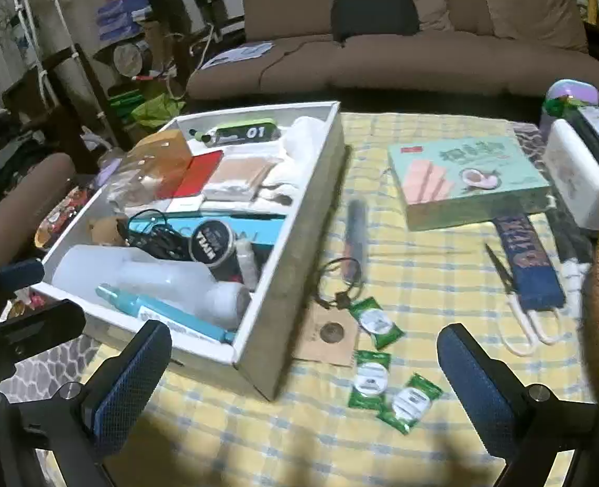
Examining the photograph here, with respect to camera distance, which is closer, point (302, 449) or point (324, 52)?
point (302, 449)

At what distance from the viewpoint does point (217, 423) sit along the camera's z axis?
10.22 inches

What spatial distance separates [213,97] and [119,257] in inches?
41.80

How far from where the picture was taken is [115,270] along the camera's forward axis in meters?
0.296

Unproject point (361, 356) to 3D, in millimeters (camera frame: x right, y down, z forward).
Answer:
(57, 105, 282)

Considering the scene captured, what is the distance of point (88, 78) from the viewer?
1.117m

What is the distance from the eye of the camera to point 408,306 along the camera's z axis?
0.311m

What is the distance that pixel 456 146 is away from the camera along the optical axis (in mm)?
405

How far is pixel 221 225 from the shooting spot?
1.157 ft

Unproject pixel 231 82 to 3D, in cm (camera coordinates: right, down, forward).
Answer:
(-26.2, -61.0, 110.6)

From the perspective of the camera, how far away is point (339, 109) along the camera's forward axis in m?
0.440

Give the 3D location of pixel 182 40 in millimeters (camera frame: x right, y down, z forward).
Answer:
(-508, -868, 1121)

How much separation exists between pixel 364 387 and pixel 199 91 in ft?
4.181

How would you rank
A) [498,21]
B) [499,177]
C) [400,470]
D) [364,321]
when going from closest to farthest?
[400,470], [364,321], [499,177], [498,21]

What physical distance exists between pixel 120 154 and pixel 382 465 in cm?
153.6

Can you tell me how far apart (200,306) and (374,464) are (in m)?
0.207

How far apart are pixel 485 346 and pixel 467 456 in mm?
108

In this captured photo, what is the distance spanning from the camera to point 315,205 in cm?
35.5

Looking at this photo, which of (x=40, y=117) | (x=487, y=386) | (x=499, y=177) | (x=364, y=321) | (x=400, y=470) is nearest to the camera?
(x=487, y=386)

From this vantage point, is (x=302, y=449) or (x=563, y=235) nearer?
(x=302, y=449)

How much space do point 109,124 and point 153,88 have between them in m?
0.288

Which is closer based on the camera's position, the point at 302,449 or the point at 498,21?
the point at 302,449

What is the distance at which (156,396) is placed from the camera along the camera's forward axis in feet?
0.937
